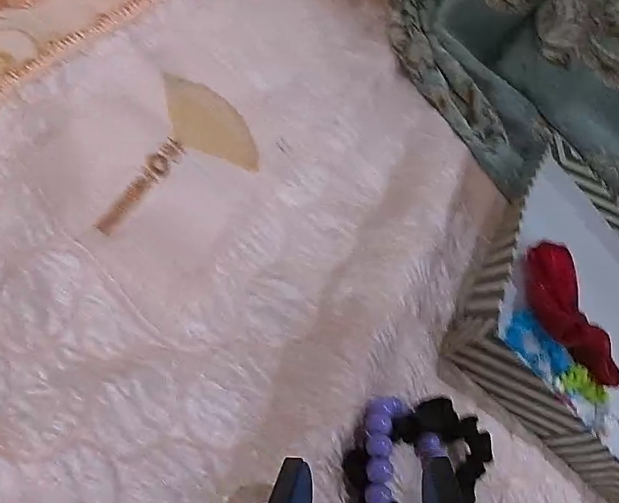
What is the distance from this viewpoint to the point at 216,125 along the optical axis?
0.222m

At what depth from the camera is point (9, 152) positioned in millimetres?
160

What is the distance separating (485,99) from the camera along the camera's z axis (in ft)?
1.081

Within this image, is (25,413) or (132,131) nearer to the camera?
(25,413)

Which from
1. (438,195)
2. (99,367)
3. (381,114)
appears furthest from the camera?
(381,114)

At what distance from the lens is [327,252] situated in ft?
0.690

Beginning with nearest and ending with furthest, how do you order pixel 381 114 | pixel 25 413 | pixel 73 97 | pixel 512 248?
pixel 25 413
pixel 73 97
pixel 512 248
pixel 381 114

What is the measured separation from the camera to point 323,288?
0.647ft

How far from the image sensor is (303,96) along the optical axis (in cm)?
25.8

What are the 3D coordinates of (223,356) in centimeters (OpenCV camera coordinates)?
(-3.2, 3.8, 16.3)

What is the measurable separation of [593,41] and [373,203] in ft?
0.900

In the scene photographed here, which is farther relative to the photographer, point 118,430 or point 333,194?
point 333,194

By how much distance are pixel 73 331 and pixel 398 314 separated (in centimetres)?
13.2

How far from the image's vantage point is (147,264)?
0.172 metres

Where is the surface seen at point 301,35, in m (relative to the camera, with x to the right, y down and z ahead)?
(-0.009, -0.147, 0.283)

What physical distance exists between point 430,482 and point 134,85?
217mm

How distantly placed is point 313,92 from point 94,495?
0.768ft

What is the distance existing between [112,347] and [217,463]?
5.4 cm

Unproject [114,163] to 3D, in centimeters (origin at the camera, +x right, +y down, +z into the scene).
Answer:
(-8.6, -4.2, 18.7)

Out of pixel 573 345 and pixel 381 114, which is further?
pixel 381 114

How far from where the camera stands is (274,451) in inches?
5.60

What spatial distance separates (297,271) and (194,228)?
49mm

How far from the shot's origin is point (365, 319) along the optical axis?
0.595ft
